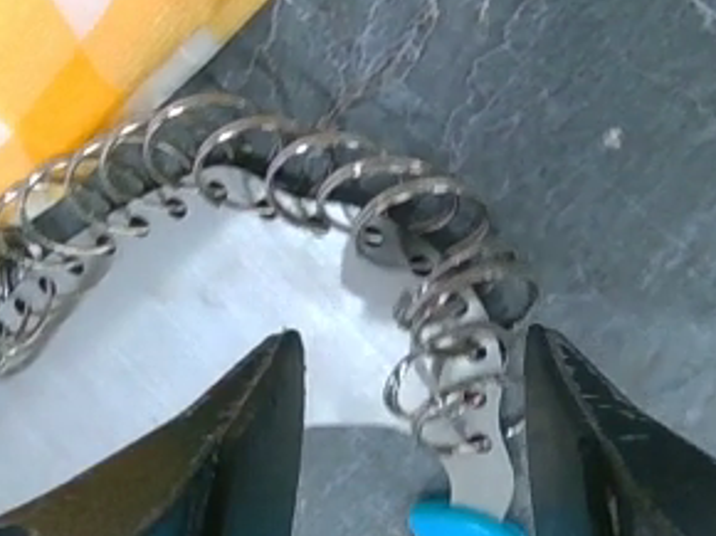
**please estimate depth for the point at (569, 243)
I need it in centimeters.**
Depth: 15.3 centimeters.

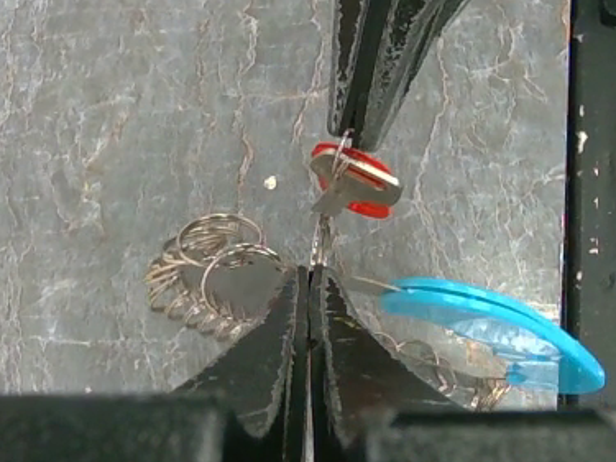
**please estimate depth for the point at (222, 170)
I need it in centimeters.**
Depth: 34.5 centimeters.

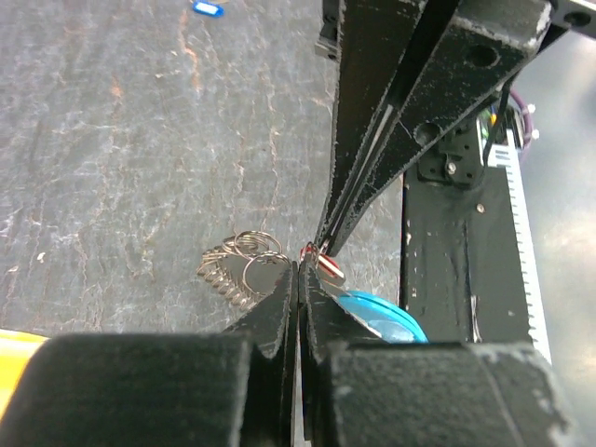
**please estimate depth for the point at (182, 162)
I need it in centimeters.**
Depth: 41.1 centimeters.

